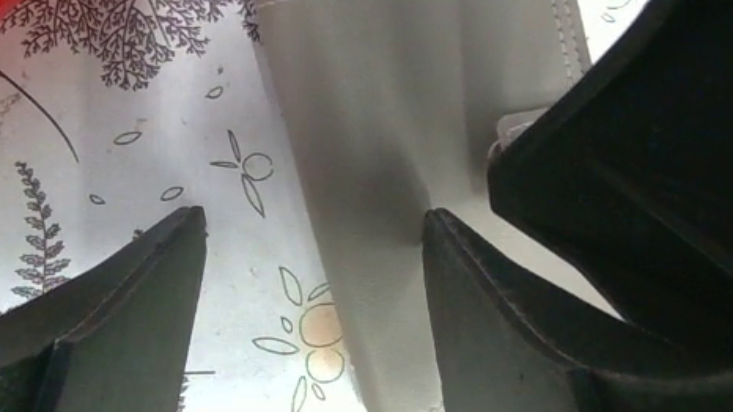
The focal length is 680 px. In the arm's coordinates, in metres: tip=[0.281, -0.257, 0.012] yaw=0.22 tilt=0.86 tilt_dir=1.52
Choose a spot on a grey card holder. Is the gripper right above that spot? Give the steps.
Grey card holder: pixel (425, 43)
Spot straight below the gripper: (302, 215)
Offset right in the picture ≈ 0.028 m
Offset up in the picture ≈ 0.041 m
Picture right, in the arm's axes = (cos(yaw), sin(yaw)) = (cos(0.22), sin(0.22)) = (0.976, 0.218)
Picture up, in the arm's axes = (-sin(yaw), cos(yaw)) = (-0.218, 0.976)
Move = offset right × picture right + offset up × picture up = 0.028 × (0.976, 0.218) + 0.041 × (-0.218, 0.976) = (0.018, 0.046) m
Target = tip + move = (0.281, -0.257) + (0.018, 0.046) = (0.299, -0.211) m
Distance to move = √(0.018² + 0.046²) = 0.049 m
Lined up (within 0.02 m)? 0.049 ≥ 0.02, so no
